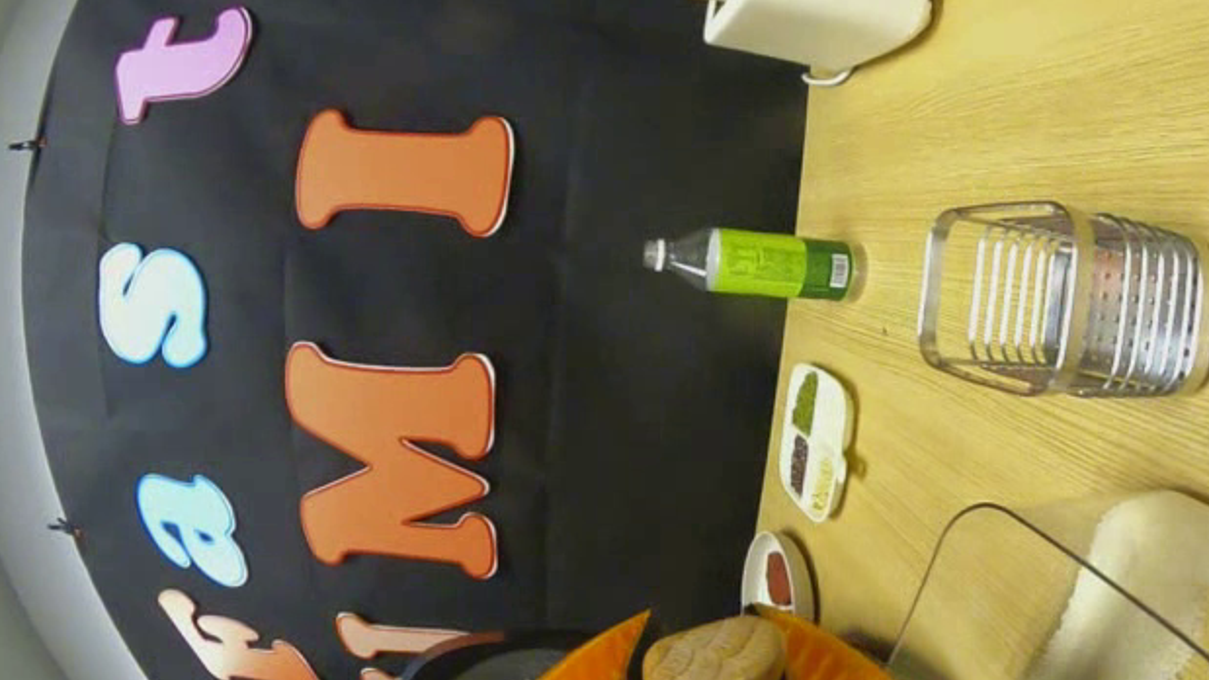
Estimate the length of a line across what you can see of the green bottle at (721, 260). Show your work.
Real size: about 19.4 cm
Edges: (645, 253), (853, 274)
Size in pixels = sqrt((853 - 645)^2 + (274 - 253)^2) = 209 px
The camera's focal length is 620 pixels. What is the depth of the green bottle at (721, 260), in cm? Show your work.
Distance from the camera = focal length * real size / size in pixels = 620 * 19.4 / 209 = 57.6 cm
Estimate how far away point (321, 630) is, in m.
0.81
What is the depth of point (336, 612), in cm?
81.2
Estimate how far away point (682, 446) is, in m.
0.86
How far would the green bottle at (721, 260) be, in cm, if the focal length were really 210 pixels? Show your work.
Distance from the camera = focal length * real size / size in pixels = 210 * 19.4 / 209 = 19.5 cm
